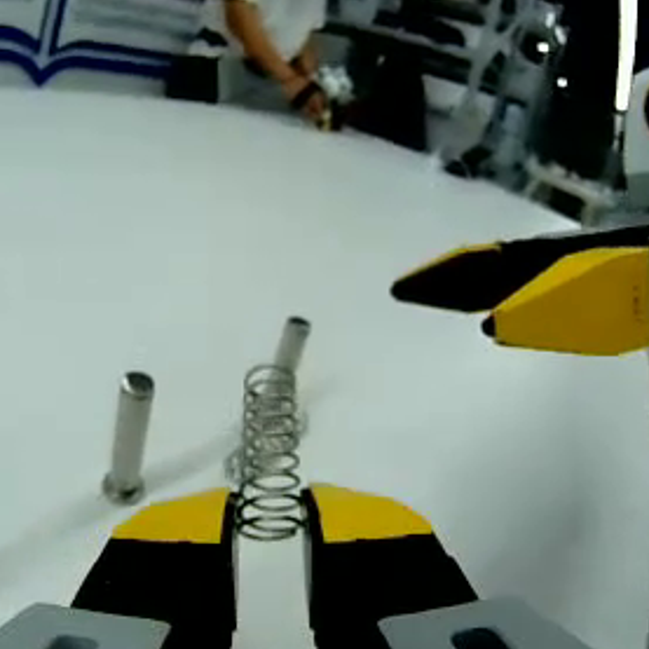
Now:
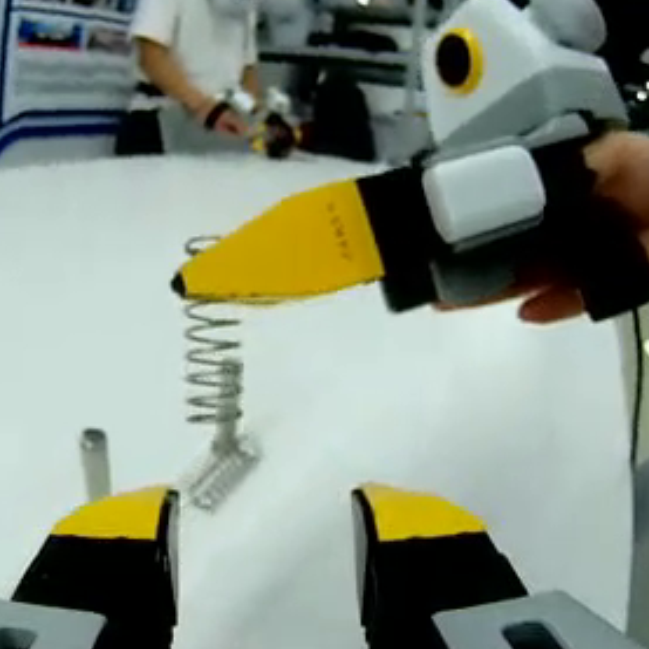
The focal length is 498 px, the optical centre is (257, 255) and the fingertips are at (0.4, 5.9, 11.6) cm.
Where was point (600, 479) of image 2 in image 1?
[633, 517]
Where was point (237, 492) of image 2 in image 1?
[280, 469]
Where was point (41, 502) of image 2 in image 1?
[55, 452]
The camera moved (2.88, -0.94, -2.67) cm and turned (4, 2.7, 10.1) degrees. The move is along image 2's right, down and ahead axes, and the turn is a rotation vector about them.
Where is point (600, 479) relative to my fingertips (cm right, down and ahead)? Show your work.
In image 1: (633, 517)
Lens distortion: too large to triangulate
Depth by eye: about 23.9 cm
Right of the camera: about 22.1 cm
Down from the camera: about 14.4 cm
From the fingertips = (right, down, depth) - fingertips = (22.1, 14.4, 23.9) - (0.4, 5.9, 11.6) = (21.7, 8.5, 12.3) cm
Would the fingertips close on that exact spot? no
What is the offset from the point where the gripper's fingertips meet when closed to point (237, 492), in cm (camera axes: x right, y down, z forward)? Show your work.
In image 1: (280, 469)
Lens distortion: too large to triangulate
Depth by eye: about 23.5 cm
Right of the camera: about -1.0 cm
Down from the camera: about 12.2 cm
From the fingertips = (right, down, depth) - fingertips = (-1.0, 12.2, 23.5) - (0.4, 5.9, 11.6) = (-1.4, 6.3, 11.9) cm
Would the fingertips close on that exact spot? no
